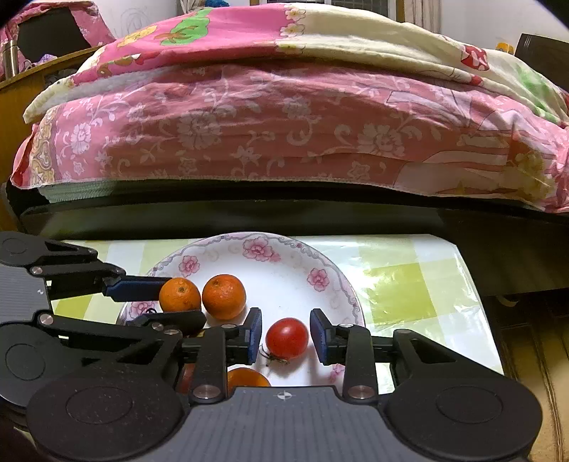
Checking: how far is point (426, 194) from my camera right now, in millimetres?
Around 222 mm.
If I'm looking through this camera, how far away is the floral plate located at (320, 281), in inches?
I'd say 7.9 in.
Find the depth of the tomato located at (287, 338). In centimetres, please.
Estimated at 16.1 cm.
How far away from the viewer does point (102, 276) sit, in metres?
Maybe 0.138 m.
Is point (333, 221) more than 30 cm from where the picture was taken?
No
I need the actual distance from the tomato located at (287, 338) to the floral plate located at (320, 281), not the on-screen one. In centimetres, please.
Straight line: 5.7 cm.
